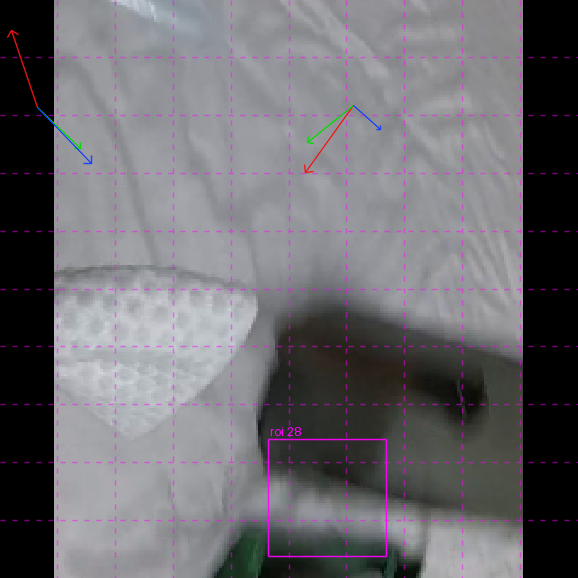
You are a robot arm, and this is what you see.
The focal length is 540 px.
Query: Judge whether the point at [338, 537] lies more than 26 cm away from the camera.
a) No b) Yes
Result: b) Yes
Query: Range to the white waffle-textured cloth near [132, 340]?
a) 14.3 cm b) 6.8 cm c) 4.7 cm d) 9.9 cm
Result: d) 9.9 cm
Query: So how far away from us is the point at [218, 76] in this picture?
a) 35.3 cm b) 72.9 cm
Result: a) 35.3 cm
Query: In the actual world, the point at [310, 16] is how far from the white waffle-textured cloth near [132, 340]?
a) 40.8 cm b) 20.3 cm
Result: a) 40.8 cm
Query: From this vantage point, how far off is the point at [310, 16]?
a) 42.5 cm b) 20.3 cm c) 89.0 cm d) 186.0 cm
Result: a) 42.5 cm
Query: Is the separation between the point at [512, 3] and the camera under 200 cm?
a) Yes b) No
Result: a) Yes
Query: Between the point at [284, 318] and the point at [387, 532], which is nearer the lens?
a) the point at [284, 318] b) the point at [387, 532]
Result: a) the point at [284, 318]
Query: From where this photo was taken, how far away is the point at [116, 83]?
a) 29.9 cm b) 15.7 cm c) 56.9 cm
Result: a) 29.9 cm
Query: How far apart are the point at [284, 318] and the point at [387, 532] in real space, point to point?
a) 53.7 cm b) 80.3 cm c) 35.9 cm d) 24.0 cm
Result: d) 24.0 cm
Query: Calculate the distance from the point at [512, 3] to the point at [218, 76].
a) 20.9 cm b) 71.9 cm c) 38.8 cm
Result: b) 71.9 cm
